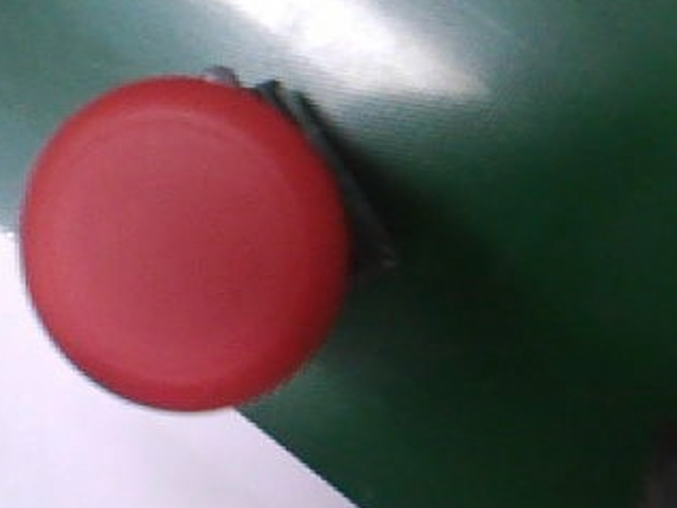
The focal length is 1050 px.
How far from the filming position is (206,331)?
0.317 feet

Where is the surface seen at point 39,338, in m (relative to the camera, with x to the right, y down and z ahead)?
(-0.078, 0.022, 0.273)

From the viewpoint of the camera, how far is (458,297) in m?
0.189

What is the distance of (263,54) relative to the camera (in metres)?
0.188

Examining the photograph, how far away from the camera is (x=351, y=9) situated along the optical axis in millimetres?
185

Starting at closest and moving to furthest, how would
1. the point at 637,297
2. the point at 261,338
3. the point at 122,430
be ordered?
1. the point at 261,338
2. the point at 637,297
3. the point at 122,430

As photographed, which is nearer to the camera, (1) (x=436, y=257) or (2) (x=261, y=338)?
(2) (x=261, y=338)

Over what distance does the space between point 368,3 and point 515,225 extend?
0.047 metres

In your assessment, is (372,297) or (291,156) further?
(372,297)

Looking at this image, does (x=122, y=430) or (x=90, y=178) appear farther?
(x=122, y=430)

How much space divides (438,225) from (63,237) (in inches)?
3.92

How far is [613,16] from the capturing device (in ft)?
0.592

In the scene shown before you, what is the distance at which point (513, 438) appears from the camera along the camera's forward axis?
0.625 ft

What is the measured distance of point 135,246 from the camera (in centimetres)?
9.7

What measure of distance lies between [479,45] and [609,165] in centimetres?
3.0

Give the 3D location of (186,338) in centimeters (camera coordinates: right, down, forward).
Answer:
(-1.4, 0.8, 9.7)

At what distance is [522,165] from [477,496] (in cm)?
6.0

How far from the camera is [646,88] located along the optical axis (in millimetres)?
181

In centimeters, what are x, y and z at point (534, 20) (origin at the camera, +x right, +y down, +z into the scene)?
(3.4, -4.0, 18.2)

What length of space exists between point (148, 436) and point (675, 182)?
15.2cm

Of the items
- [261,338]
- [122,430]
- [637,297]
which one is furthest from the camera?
[122,430]

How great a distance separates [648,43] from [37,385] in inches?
6.92

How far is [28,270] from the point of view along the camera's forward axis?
0.101 meters
